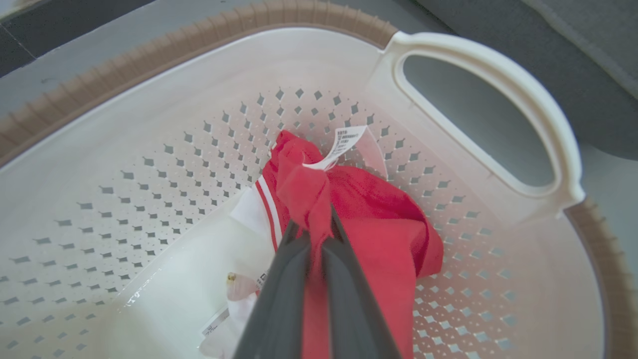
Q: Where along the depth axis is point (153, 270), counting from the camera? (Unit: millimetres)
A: 187 mm
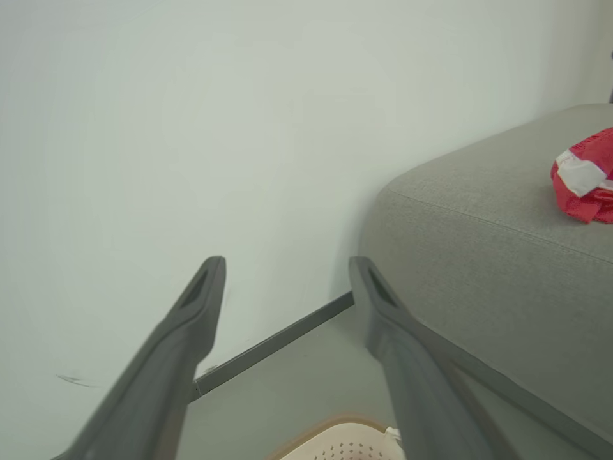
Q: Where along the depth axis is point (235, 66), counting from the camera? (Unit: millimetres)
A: 399 mm
